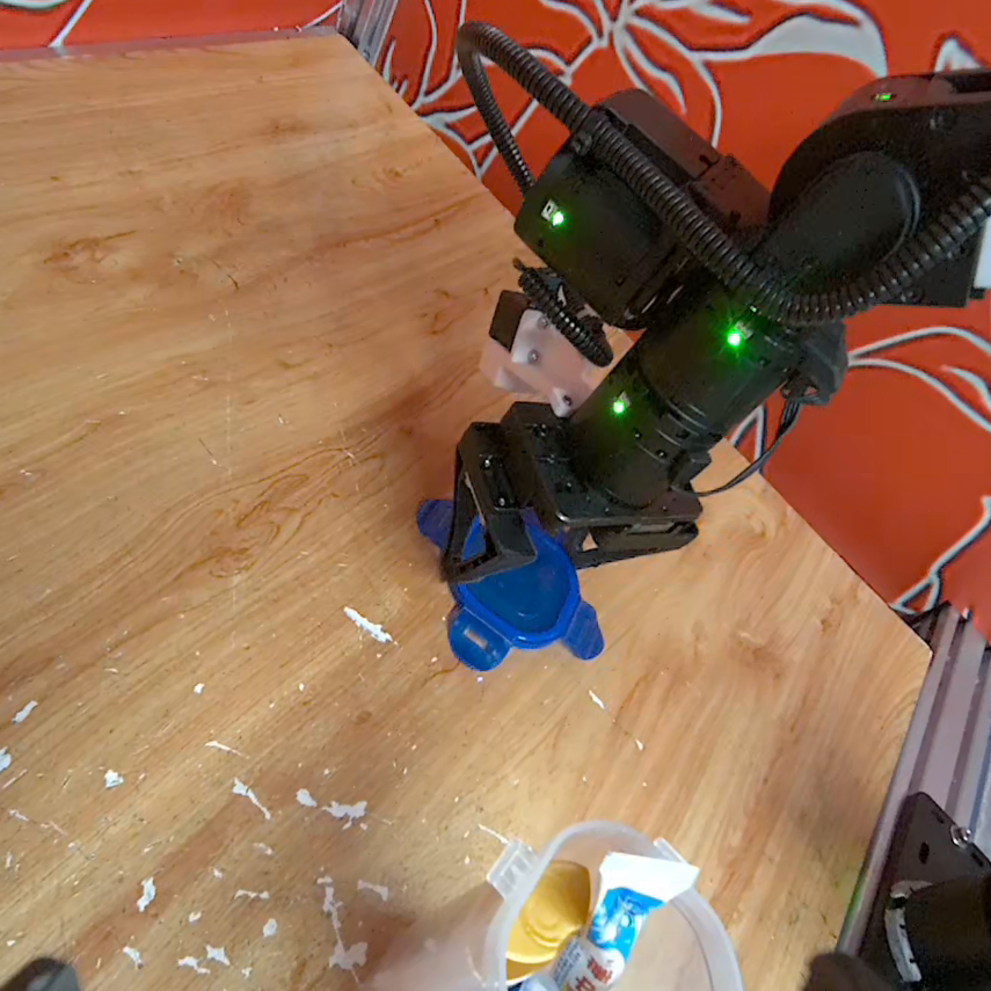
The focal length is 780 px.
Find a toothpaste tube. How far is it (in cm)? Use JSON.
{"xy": [641, 881], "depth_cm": 22.9}
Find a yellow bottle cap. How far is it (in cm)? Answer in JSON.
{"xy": [556, 910], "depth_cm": 23.6}
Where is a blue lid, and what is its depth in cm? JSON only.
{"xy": [525, 606], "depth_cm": 40.1}
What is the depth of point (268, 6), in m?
0.670
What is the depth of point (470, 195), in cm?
66.4
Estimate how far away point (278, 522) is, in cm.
41.2
